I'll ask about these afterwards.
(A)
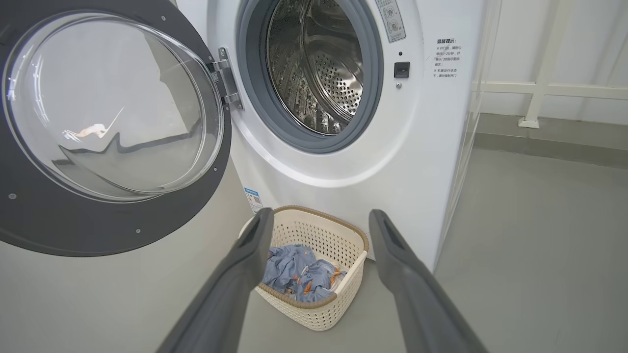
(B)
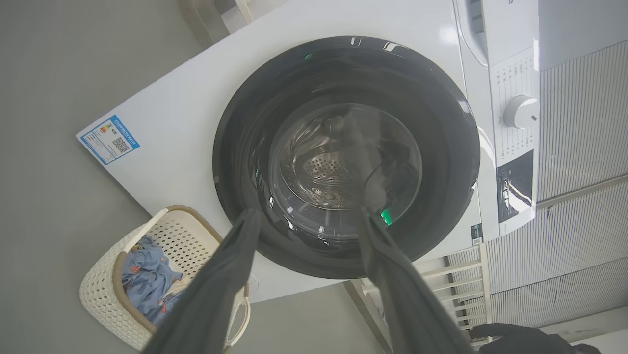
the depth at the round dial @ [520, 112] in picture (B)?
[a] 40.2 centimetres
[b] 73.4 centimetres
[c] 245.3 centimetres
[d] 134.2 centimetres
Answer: a
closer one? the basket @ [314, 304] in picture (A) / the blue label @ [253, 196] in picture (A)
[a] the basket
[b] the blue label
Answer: a
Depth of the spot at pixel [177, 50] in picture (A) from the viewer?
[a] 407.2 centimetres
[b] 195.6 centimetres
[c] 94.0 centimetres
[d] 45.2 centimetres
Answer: d
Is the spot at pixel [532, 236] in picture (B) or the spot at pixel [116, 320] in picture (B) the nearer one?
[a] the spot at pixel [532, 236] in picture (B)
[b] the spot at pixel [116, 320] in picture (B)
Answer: b
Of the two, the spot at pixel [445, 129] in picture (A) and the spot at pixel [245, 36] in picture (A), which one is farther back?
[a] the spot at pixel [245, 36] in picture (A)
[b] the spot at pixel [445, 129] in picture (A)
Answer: a
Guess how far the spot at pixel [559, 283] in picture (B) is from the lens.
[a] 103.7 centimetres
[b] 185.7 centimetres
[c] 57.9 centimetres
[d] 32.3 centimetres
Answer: b
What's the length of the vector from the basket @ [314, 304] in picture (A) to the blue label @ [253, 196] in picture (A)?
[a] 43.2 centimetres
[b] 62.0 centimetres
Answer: a
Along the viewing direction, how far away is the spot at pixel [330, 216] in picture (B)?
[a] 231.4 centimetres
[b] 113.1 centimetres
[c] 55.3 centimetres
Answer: c
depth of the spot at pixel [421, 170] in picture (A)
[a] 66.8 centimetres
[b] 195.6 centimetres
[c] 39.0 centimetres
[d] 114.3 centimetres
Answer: c
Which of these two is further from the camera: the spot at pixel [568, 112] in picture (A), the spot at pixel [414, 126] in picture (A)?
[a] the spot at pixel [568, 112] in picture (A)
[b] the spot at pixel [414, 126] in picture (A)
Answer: a
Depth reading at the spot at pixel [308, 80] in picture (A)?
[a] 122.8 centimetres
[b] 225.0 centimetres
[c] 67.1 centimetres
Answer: c
